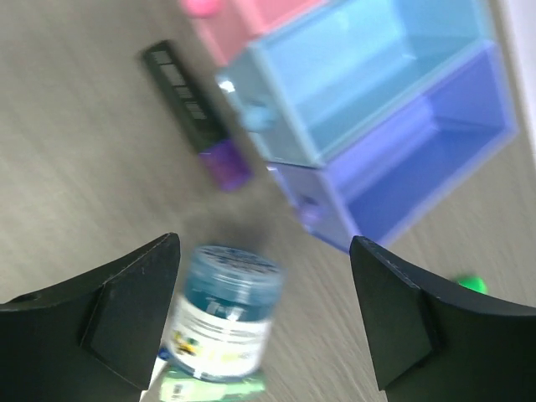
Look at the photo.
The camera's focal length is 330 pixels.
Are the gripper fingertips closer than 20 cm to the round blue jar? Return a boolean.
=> True
